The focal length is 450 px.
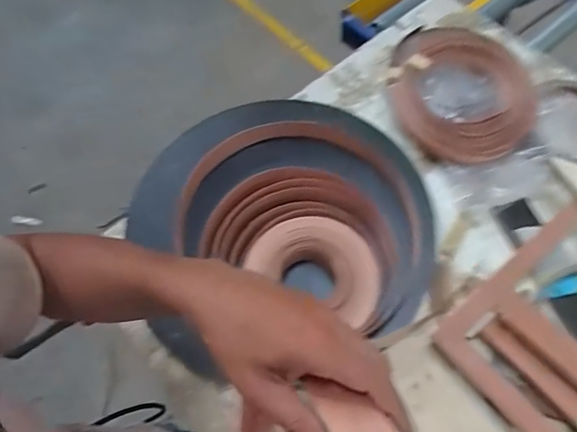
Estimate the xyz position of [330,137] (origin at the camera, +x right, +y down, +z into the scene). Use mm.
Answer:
(71, -134, 758)

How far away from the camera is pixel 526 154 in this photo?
0.73 m

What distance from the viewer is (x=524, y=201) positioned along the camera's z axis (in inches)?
27.67

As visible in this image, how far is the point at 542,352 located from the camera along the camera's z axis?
0.57m

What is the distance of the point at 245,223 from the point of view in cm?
67.6

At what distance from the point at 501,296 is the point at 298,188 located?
12.70 inches

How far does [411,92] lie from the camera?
0.77m

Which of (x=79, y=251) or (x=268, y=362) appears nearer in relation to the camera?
(x=268, y=362)

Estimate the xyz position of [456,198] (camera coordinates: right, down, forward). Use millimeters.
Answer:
(273, -29, 729)

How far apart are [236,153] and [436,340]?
1.421 feet

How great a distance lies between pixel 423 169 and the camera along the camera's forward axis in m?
0.78

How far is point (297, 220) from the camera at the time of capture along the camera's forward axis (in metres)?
0.67

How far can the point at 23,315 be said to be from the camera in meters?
0.33

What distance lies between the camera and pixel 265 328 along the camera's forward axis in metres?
0.29

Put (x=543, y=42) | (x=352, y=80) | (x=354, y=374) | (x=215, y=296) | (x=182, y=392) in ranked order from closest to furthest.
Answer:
(x=354, y=374) → (x=215, y=296) → (x=182, y=392) → (x=352, y=80) → (x=543, y=42)

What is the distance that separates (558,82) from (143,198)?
770mm

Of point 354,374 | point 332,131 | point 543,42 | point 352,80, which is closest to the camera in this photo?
point 354,374

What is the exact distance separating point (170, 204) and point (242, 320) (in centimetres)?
52.0

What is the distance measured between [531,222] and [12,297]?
2.245 feet

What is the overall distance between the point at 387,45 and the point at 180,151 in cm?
46.8

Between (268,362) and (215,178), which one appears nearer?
(268,362)

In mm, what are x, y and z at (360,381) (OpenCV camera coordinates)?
(45, 104, 279)

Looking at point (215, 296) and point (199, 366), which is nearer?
point (215, 296)
